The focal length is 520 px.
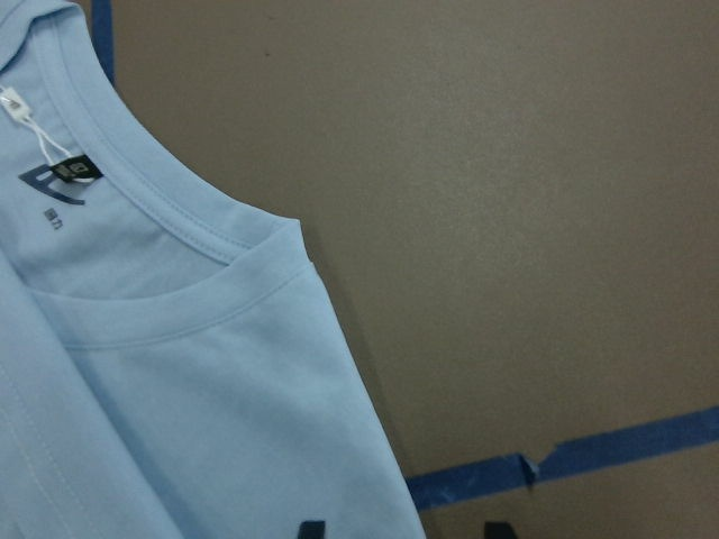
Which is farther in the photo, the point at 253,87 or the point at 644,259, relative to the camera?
the point at 253,87

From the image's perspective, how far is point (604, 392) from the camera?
0.166 metres

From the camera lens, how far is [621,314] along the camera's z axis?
17.5 cm

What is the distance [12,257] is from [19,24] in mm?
119

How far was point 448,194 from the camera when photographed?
0.646 ft

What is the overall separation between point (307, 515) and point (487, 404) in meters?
0.066

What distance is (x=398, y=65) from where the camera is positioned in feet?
0.728

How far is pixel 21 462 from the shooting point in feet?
0.566

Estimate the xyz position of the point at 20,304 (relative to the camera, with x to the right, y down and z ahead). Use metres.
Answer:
(-0.126, 0.014, 0.192)

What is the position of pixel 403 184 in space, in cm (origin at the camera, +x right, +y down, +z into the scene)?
(1.7, -3.2, 20.0)

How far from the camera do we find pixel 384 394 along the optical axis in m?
0.172

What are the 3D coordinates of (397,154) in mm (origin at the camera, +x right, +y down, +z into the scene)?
(14, -45, 205)

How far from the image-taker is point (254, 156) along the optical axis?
0.211 metres

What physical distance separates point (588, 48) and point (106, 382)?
0.229 m

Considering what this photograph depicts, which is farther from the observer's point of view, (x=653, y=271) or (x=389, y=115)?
(x=389, y=115)

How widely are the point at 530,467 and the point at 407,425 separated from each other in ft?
0.129

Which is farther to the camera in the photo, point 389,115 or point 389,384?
point 389,115

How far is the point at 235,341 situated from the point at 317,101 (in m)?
0.106

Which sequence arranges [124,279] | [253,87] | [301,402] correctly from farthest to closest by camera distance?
[253,87]
[124,279]
[301,402]

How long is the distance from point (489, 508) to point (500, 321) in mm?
59

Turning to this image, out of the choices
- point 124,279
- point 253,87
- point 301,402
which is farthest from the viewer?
point 253,87

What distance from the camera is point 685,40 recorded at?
8.46 inches

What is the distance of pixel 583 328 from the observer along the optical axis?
0.174 metres
